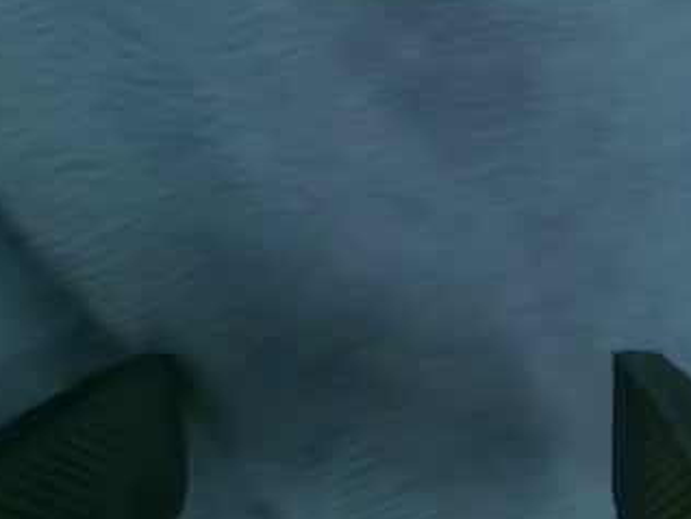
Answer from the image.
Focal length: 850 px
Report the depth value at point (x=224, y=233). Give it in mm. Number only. 131
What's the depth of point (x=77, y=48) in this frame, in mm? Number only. 123
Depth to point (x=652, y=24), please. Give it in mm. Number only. 163
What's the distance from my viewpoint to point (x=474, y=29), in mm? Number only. 150
